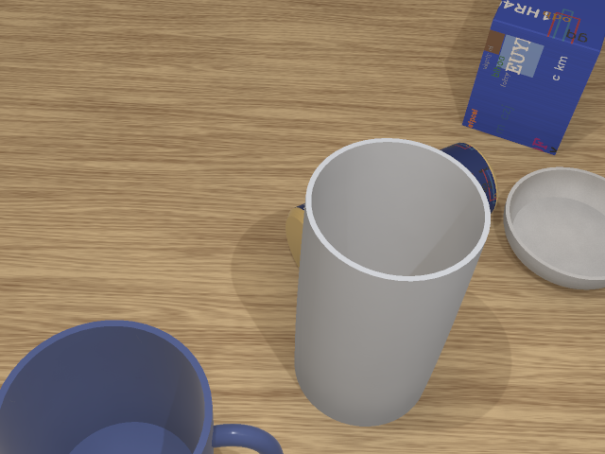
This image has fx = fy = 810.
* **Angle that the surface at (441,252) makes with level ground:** 90°
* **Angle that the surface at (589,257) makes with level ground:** 0°
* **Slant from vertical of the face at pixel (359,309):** 0°
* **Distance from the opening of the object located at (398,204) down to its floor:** 5.5 inches
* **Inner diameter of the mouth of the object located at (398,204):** 3.1 inches
